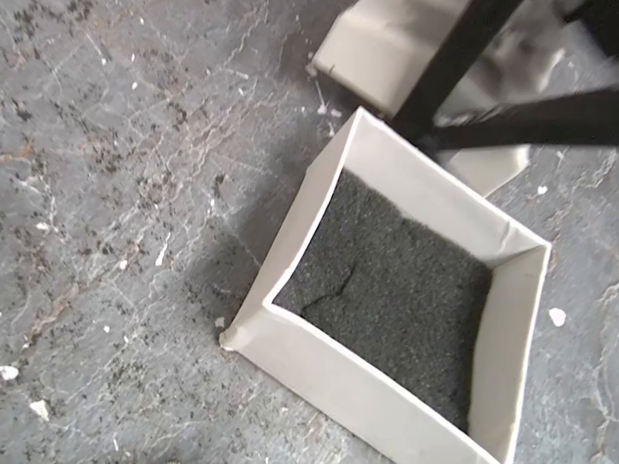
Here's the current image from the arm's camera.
Need the camera-distance difference: the surface at (92, 107) minus the surface at (71, 336). Report lengths in millimeters.
33
What's farther from the viewpoint: the surface at (278, 96) or the white box at (342, 385)?
surface at (278, 96)
From the camera, how far is the surface at (186, 138), in millimeters?
162
I need to know which of the surface at (583, 253) and the surface at (12, 440) is farther from the camera.
surface at (583, 253)
